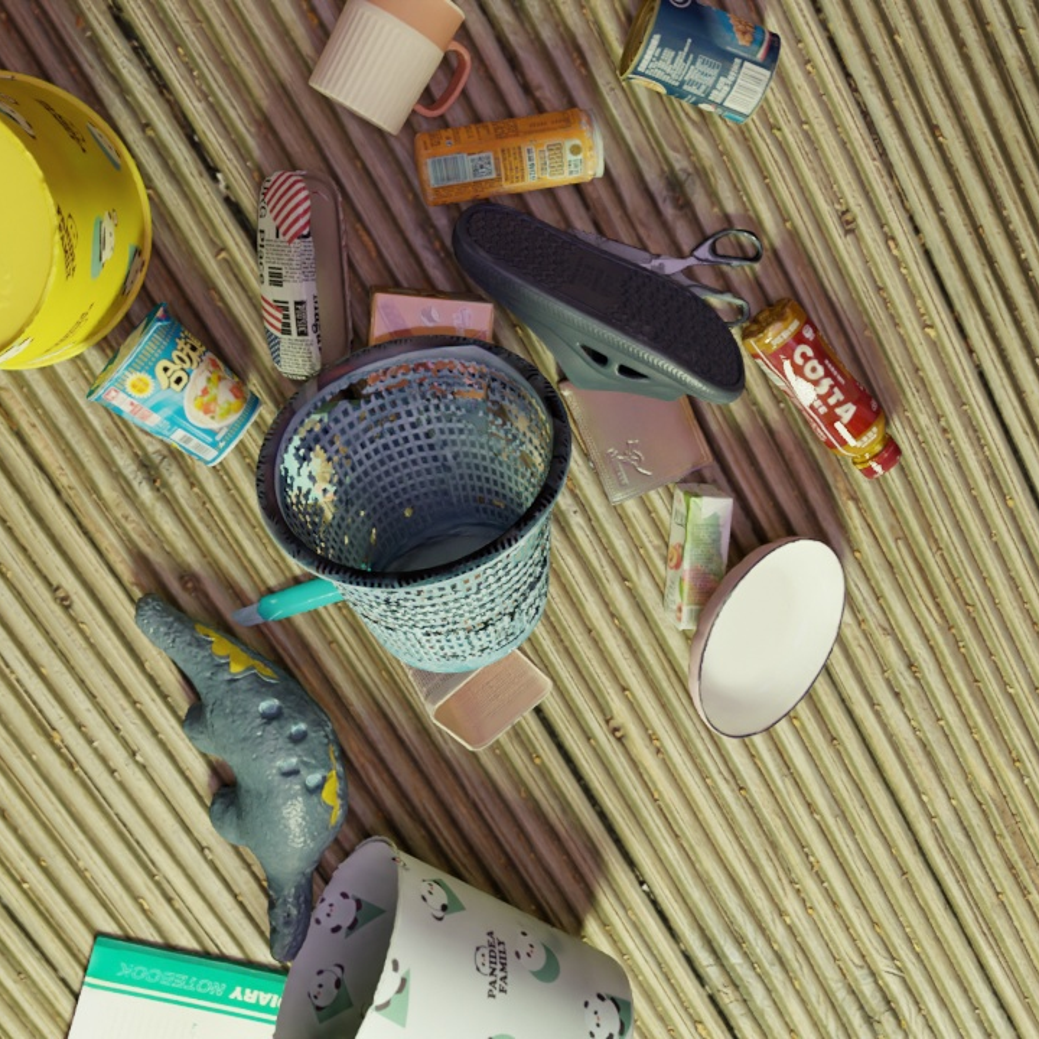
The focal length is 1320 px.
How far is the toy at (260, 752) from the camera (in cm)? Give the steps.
Opposite edges: (149, 595), (289, 964)
Actual size across the view ≈ 33.9 cm
Apparent size = sqrt((289 - 149)^2 + (964 - 595)^2) = 395 px
Distance from the camera = focal length * actual size / apparent size = 1320 * 33.9 / 395 = 113.3 cm
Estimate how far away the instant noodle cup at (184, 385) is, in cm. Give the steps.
Opposite edges: (120, 347), (240, 439)
Actual size across the view ≈ 12.1 cm
Apparent size = sqrt((240 - 120)^2 + (439 - 347)^2) = 151 px
Distance from the camera = focal length * actual size / apparent size = 1320 * 12.1 / 151 = 105.8 cm
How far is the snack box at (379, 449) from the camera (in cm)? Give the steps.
Opposite edges: (279, 445), (515, 437)
Actual size across the view ≈ 19.7 cm
Apparent size = sqrt((515 - 279)^2 + (445 - 437)^2) = 236 px
Distance from the camera = focal length * actual size / apparent size = 1320 * 19.7 / 236 = 110.2 cm
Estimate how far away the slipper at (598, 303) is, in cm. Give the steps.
Opposite edges: (453, 253), (746, 387)
Actual size across the view ≈ 26.5 cm
Apparent size = sqrt((746 - 453)^2 + (387 - 253)^2) = 322 px
Distance from the camera = focal length * actual size / apparent size = 1320 * 26.5 / 322 = 108.6 cm
